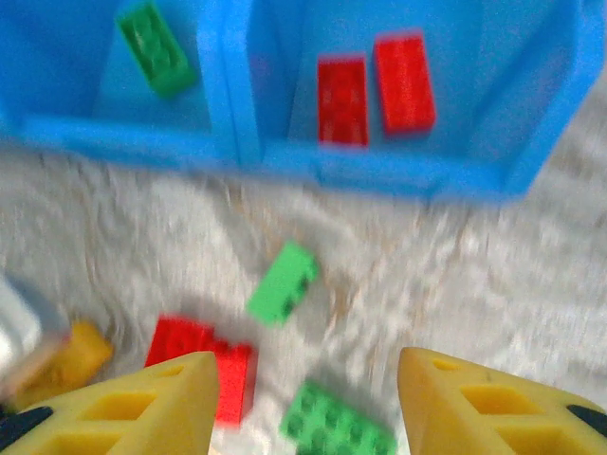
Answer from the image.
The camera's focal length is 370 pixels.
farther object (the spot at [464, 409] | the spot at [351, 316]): The spot at [351, 316].
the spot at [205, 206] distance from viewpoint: 263 millimetres.
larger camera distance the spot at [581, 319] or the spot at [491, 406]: The spot at [581, 319].
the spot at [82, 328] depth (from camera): 245 millimetres.
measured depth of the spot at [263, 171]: 214 millimetres.
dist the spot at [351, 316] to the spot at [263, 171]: 109 millimetres.
